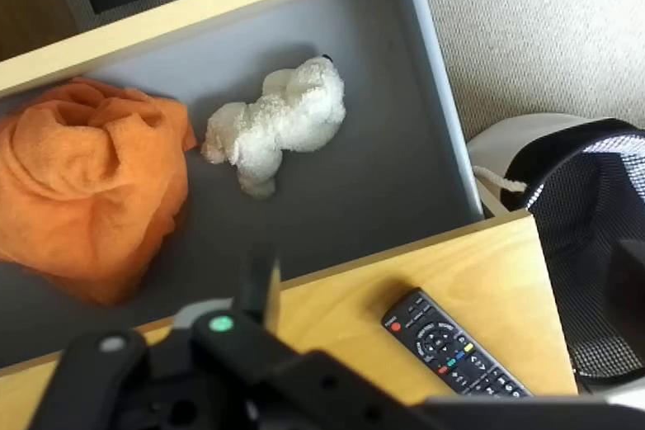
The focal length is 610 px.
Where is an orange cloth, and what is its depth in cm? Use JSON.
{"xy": [76, 181], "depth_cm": 63.9}
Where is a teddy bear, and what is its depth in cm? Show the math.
Position in the image: (281, 119)
Edges: (231, 165), (334, 66)
Span in pixels = √((334 − 231)² + (165 − 66)²) = 143 px
True span ≈ 16.2 cm
Distance from the camera = focal length × true span / span in pixels = 610 × 16.2 / 143 = 69.1 cm
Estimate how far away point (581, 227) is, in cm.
121.1
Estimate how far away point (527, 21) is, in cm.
124.2
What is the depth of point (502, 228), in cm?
54.4
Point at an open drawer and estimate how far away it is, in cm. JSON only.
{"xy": [120, 34], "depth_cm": 56.0}
